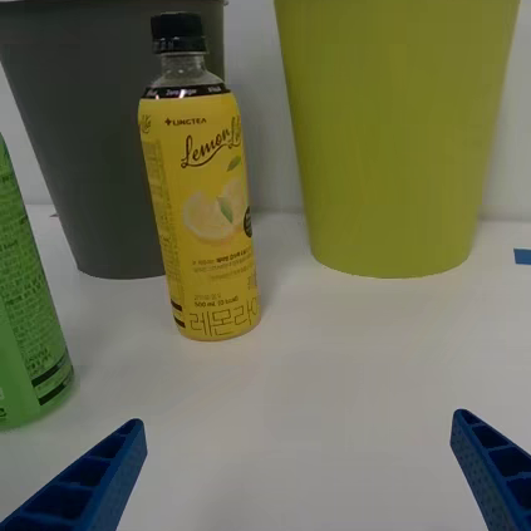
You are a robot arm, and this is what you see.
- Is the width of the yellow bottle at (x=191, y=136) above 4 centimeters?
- Yes
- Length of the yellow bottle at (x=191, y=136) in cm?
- 20.6 centimeters
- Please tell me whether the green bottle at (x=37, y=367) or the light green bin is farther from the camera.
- The light green bin
